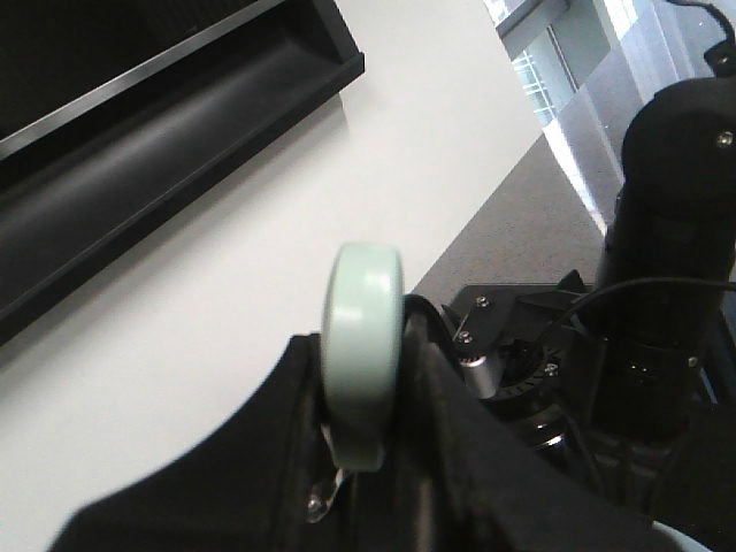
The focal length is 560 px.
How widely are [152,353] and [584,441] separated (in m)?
0.441

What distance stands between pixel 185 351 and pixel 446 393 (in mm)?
560

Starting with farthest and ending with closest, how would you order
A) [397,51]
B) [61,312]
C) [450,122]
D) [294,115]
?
[450,122]
[397,51]
[294,115]
[61,312]

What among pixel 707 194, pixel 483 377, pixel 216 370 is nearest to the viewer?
pixel 707 194

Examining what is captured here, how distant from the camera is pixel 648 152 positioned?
0.244 metres

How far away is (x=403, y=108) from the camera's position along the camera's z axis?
0.836 meters

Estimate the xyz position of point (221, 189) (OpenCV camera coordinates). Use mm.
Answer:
(-168, -70, 644)

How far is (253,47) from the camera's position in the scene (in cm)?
66.0

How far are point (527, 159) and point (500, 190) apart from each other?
0.101 m

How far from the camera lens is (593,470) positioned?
28.4 cm

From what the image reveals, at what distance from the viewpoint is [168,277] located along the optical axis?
599 millimetres

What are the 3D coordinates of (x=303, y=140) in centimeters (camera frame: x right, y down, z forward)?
(-8.4, -14.0, 72.0)

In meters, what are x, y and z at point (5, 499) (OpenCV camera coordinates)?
(-0.320, 0.219, 0.497)

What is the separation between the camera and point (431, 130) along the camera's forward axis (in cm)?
87.0

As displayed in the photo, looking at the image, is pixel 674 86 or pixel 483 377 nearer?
pixel 674 86

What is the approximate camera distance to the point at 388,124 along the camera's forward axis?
814 mm

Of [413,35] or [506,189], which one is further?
[506,189]

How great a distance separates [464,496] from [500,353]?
253mm

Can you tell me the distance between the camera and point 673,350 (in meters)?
0.270

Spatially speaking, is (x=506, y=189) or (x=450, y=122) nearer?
(x=450, y=122)

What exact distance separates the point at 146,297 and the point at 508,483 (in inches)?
22.51

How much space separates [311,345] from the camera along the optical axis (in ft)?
0.394

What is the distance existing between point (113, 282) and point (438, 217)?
480 millimetres
